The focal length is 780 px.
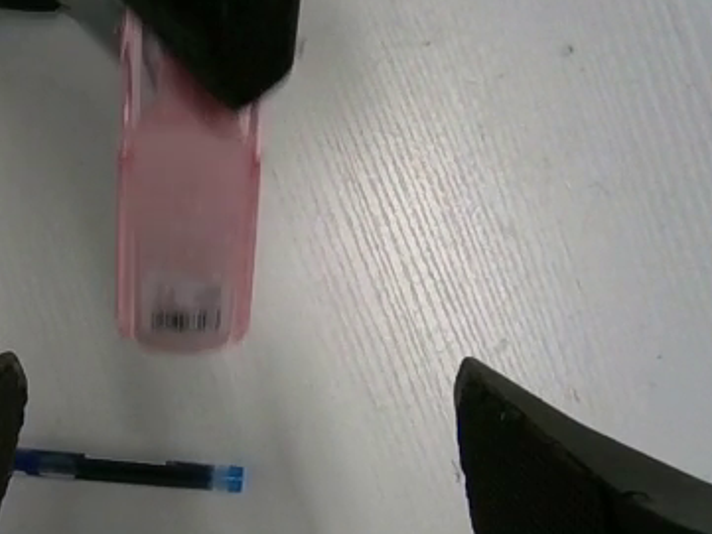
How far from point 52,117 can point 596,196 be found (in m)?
0.205

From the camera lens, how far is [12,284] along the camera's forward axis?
0.276 m

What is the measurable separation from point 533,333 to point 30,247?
18.9 cm

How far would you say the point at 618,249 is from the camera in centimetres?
29.8

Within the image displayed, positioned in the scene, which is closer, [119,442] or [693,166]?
[119,442]

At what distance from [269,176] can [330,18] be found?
0.210 feet

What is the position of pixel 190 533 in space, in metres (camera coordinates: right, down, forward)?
(-0.061, 0.098, 0.276)

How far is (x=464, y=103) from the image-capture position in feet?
0.971

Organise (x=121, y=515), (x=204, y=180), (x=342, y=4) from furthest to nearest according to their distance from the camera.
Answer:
(x=342, y=4)
(x=121, y=515)
(x=204, y=180)

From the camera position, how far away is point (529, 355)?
0.958ft

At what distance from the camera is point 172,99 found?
0.417 ft

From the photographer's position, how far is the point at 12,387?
0.138 m

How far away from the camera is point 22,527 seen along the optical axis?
0.270 metres

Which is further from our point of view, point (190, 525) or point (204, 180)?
point (190, 525)

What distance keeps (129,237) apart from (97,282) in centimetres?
15.4

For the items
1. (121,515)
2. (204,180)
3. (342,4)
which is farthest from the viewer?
(342,4)

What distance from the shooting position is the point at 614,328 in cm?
29.6

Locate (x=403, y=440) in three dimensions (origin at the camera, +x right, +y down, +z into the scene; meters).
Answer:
(0.017, 0.064, 0.286)

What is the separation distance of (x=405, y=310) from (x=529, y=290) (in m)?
0.046

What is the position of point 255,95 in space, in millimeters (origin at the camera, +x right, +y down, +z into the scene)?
(-15, -26, 117)

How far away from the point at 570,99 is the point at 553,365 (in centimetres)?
9.9

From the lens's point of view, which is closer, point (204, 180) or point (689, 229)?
point (204, 180)

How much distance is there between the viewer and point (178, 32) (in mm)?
108
